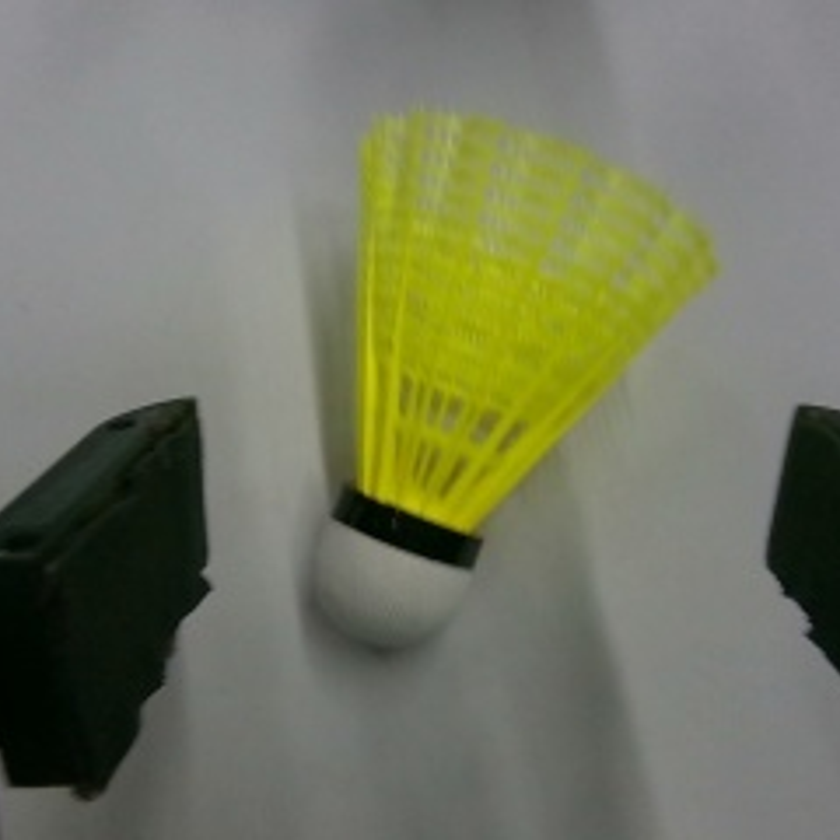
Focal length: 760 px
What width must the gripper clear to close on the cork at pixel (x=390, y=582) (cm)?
That'd be about 2.4cm.
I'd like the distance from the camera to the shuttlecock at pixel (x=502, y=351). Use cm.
It's about 11.8cm away.
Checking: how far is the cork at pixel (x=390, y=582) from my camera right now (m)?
Maybe 0.121m.
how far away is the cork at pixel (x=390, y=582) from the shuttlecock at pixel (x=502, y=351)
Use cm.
Roughly 4.0cm.
